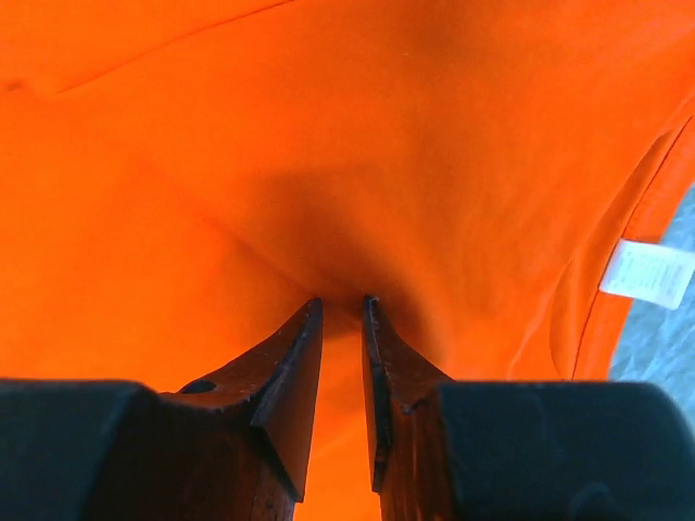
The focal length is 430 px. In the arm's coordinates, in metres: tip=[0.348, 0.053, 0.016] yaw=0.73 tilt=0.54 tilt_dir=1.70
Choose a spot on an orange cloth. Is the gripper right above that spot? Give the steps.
Orange cloth: at (218, 163)
Spot straight below the gripper: (339, 307)
Error right in the image ≈ -0.033 m
Error up in the image ≈ 0.054 m
Image right, in the arm's axes = (cos(yaw), sin(yaw)) = (cos(0.73), sin(0.73)) = (0.745, 0.667)
Image up, in the arm's axes = (-sin(yaw), cos(yaw)) = (-0.667, 0.745)
Move = error right * image right + error up * image up = -0.033 * (0.745, 0.667) + 0.054 * (-0.667, 0.745) = (-0.061, 0.018) m
Target = tip + move = (0.348, 0.053) + (-0.061, 0.018) = (0.287, 0.071) m
Distance to move = sqrt((-0.061)^2 + 0.018^2) = 0.064 m
Lined up (within 0.02 m)? 0.064 >= 0.02, so no
